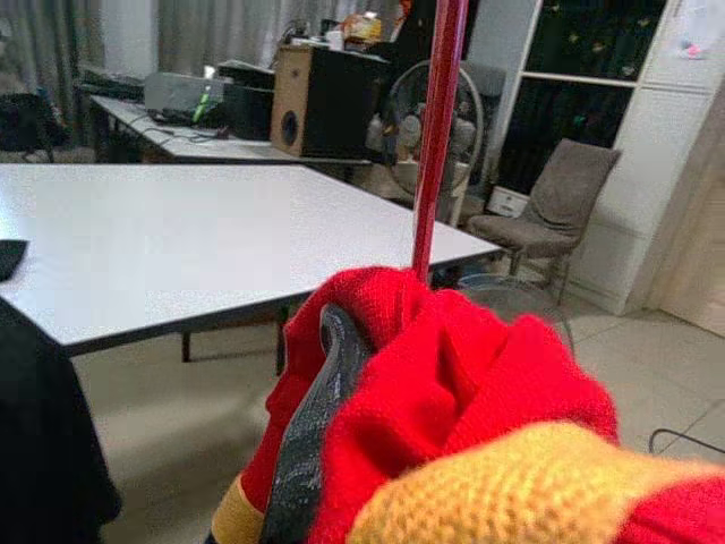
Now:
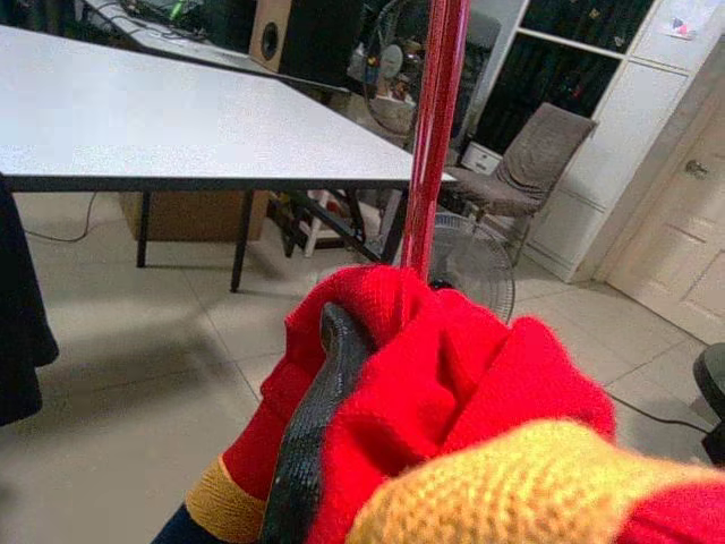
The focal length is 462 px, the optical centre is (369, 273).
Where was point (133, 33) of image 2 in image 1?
[163, 143]
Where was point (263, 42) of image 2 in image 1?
[283, 130]
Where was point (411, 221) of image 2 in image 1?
moved
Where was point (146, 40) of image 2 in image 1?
[176, 147]
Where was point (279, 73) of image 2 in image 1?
[301, 157]
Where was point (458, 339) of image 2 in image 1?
on the gripper
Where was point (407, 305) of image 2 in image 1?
on the gripper
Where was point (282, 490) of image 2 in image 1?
on the gripper
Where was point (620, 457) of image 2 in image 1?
on the gripper
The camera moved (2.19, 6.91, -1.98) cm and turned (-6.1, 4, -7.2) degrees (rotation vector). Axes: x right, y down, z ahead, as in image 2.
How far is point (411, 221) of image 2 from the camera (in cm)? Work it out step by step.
Match in image 1: it moved, so can't triangulate
Depth ≈ 10.4 cm
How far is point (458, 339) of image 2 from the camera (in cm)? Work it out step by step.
Match in image 1: it moves with the camera, so can't triangulate
Depth ≈ 7.2 cm
